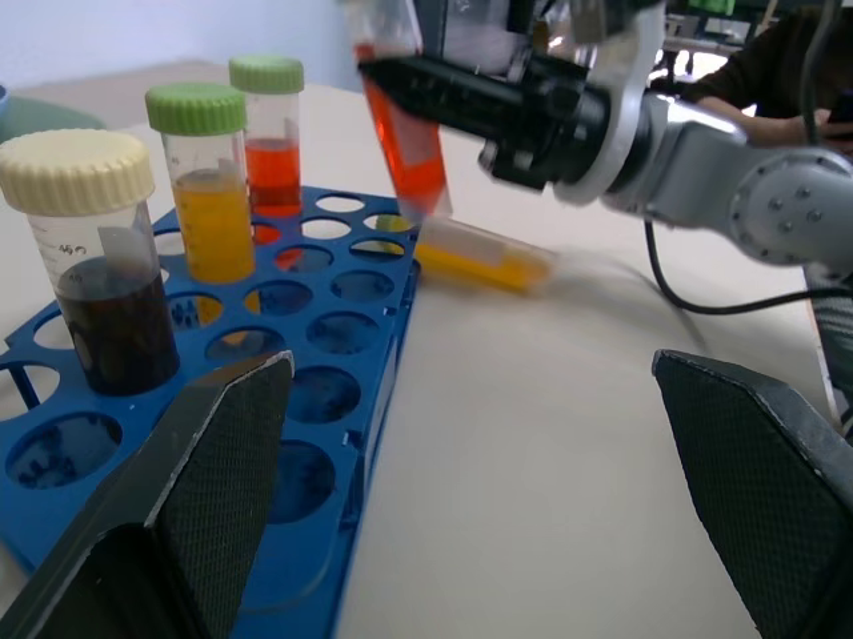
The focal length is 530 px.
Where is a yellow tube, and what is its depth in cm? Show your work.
Pixel: (481, 257)
Edge pixels: (480, 282), (490, 234)
Span in pixels = sqrt((490 - 480)^2 + (282 - 234)^2) = 49 px
Physical span ≈ 3.1 cm
Depth = focal length * physical span / span in pixels = 530 * 3.1 / 49 = 33.5 cm
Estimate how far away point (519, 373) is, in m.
0.268
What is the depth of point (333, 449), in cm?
15.9
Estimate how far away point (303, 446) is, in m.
0.163
